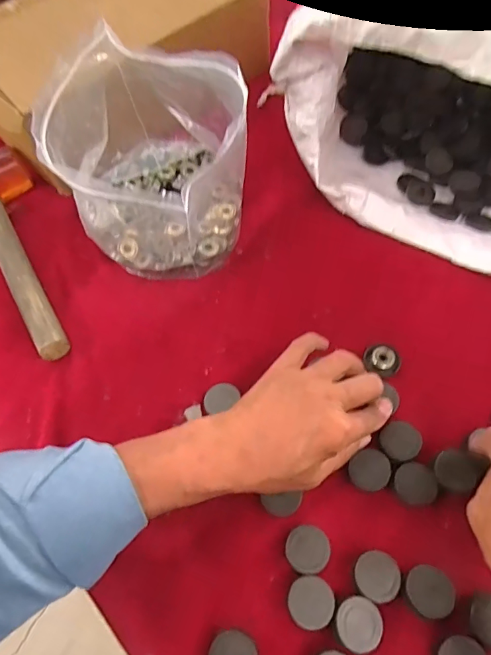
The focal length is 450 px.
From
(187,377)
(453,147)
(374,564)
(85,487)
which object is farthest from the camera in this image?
(453,147)

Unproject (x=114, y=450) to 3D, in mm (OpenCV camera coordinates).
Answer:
(-92, 87, 319)

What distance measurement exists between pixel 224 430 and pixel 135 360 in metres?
0.147

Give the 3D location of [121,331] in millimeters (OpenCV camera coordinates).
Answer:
(-123, 4, 449)

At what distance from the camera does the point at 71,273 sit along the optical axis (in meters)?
0.501

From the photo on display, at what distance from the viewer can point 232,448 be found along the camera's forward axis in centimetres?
32.0

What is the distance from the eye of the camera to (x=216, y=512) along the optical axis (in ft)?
1.185

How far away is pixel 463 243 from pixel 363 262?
4.16 inches

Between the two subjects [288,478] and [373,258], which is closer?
[288,478]

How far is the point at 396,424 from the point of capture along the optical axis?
0.382m

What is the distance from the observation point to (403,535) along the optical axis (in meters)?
0.352

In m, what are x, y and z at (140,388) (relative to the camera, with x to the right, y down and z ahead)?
(-0.099, 0.057, 0.427)

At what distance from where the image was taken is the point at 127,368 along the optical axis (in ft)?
1.420

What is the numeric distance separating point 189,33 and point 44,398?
428mm

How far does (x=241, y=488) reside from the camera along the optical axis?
315 millimetres

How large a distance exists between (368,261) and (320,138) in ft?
0.468

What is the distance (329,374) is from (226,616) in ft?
0.631

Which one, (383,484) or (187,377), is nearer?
(383,484)

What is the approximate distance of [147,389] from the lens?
426 mm

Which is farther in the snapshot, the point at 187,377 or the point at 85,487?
the point at 187,377

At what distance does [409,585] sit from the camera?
0.324 metres

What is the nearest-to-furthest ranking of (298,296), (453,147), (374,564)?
(374,564)
(298,296)
(453,147)

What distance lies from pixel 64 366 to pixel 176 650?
257 millimetres
